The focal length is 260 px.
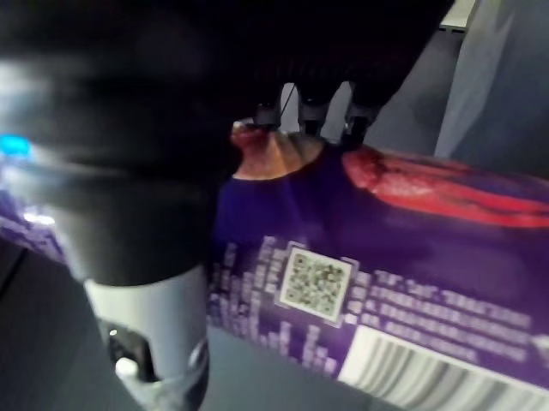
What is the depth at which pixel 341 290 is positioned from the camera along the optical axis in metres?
0.07

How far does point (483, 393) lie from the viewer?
58 mm

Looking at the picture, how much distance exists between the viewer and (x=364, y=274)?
0.209ft

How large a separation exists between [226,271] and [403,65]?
0.242ft

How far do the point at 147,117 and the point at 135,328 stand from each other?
4.6 cm

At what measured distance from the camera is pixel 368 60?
0.07 m

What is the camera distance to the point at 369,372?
6.6 centimetres

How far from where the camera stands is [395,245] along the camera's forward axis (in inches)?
2.48

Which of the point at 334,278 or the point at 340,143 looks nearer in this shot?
the point at 334,278

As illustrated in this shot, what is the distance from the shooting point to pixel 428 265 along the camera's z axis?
0.198 feet

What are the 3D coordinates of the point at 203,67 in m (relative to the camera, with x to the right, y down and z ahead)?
(-0.011, -0.026, 0.046)

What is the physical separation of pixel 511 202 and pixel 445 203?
0.049 ft

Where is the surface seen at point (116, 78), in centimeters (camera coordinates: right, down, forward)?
(-2.4, -2.1, 4.0)

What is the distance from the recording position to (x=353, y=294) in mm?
64

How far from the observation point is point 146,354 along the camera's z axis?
2.46 inches

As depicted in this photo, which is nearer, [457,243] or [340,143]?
[457,243]

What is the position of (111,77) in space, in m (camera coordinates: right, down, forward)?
(-0.024, -0.021, 0.040)

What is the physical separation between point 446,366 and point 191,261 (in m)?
0.06

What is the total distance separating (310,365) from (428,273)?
0.04 metres

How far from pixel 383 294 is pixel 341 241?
1.6cm
